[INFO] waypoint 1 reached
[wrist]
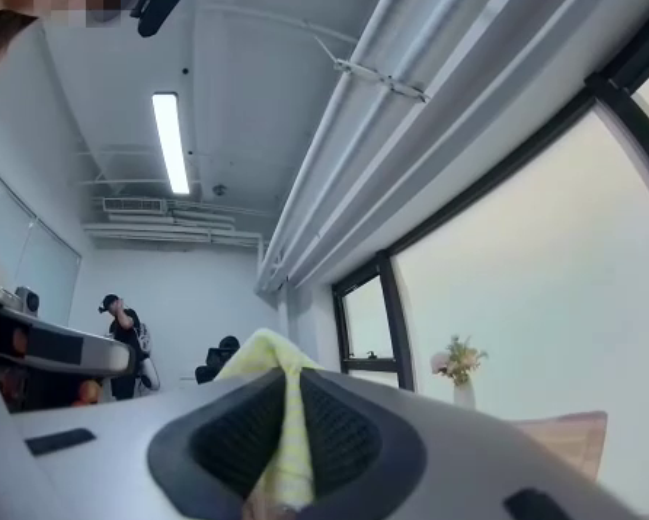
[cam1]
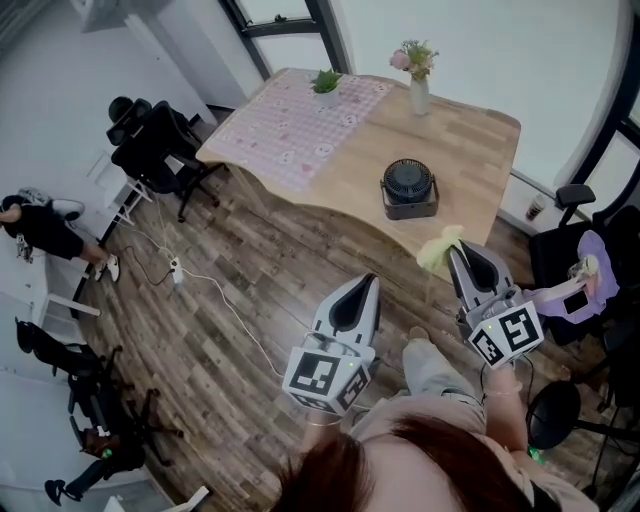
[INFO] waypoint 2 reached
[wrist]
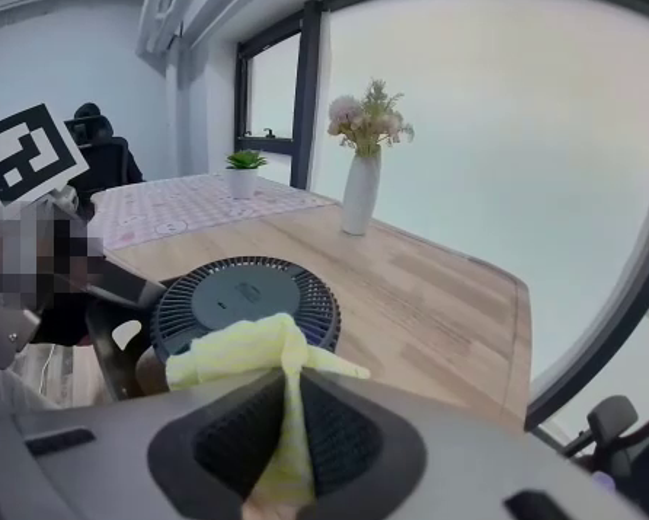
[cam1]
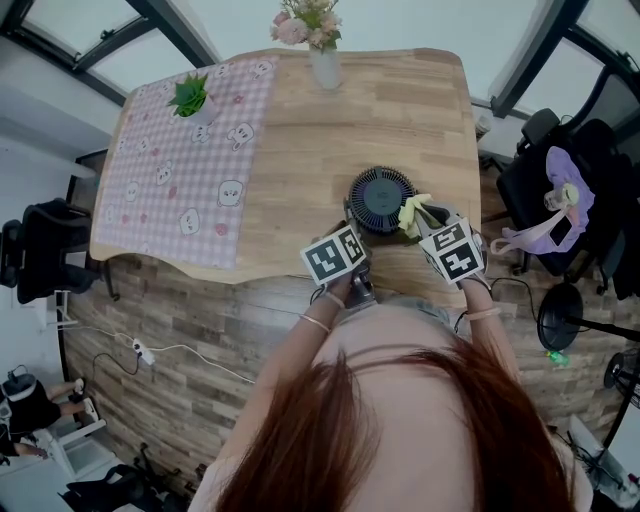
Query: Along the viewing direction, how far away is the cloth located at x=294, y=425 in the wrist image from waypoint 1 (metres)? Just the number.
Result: 0.09
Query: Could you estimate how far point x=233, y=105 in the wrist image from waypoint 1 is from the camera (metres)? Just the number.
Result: 1.85
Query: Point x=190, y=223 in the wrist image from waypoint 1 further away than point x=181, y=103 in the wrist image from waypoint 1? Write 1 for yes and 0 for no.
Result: 1
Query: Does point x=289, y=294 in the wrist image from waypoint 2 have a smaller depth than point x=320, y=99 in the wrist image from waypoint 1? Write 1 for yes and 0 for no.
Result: 1
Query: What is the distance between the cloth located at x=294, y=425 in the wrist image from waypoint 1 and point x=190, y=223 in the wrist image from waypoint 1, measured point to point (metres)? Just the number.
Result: 3.40
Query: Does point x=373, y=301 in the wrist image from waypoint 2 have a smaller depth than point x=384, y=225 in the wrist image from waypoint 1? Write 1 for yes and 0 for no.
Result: 1
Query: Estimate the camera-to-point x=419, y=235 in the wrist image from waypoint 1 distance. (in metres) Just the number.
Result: 1.52
